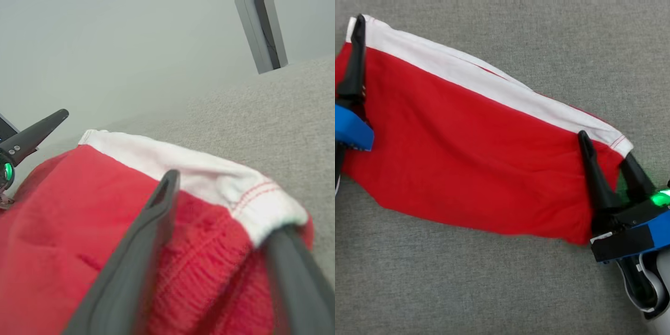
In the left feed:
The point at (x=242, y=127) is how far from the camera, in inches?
Maybe 6.6 in.
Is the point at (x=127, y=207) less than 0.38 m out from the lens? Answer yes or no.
yes
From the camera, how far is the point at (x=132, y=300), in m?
The camera is 0.063 m from the point at (x=132, y=300).
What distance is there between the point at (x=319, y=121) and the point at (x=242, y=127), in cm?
5.6 cm
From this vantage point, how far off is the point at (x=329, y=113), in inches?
Around 5.0 in.
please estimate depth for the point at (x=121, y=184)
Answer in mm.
About 177 mm.
